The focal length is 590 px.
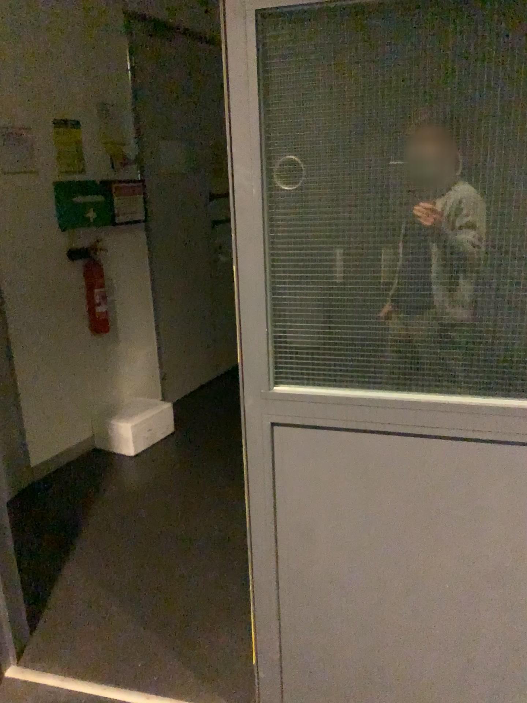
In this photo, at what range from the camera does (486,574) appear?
1.37m

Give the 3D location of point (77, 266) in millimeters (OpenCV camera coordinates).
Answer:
(-1032, -430, 3262)

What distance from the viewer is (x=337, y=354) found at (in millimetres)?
1340

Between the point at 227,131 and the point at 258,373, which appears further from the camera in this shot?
the point at 258,373

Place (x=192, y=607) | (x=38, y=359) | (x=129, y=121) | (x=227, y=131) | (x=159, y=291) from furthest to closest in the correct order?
1. (x=159, y=291)
2. (x=129, y=121)
3. (x=38, y=359)
4. (x=192, y=607)
5. (x=227, y=131)

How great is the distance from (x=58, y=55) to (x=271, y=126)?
233 centimetres

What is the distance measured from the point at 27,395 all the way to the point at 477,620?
94.9 inches

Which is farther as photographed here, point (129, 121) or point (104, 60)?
point (129, 121)

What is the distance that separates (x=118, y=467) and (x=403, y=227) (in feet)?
8.23

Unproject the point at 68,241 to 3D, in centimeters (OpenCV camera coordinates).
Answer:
(-105, -55, 319)

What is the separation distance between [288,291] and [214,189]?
11.1 ft

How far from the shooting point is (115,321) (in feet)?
11.9

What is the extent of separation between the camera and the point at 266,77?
121 centimetres

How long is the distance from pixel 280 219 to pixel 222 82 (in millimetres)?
305

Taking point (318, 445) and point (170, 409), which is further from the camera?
point (170, 409)

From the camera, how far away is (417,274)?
1245 millimetres

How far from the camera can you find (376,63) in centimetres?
115

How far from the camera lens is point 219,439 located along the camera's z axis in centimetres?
359

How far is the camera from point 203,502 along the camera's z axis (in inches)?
114

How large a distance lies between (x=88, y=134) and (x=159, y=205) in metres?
0.76

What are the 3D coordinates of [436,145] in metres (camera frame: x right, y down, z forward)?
(0.35, -0.39, 1.16)

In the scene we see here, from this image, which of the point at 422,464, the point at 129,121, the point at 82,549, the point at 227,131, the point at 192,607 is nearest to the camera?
the point at 227,131

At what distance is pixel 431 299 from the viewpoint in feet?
4.11
